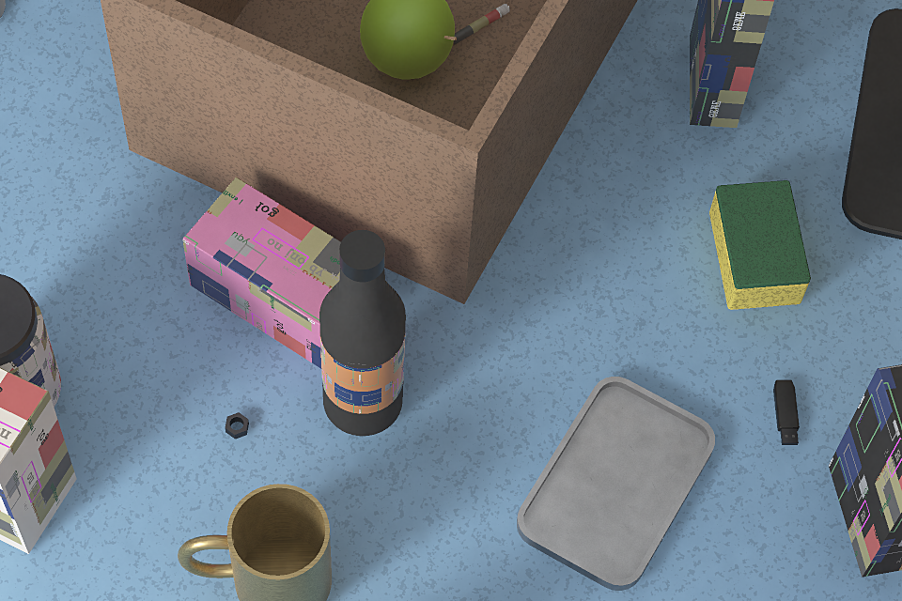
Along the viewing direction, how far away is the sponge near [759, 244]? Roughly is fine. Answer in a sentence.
The sponge near [759, 244] sits about 1.6 m away.
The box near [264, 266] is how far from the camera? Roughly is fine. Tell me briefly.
Looks like 1.5 m.
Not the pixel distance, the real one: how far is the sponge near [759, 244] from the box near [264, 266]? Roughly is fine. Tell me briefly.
Straight line: 0.4 m.
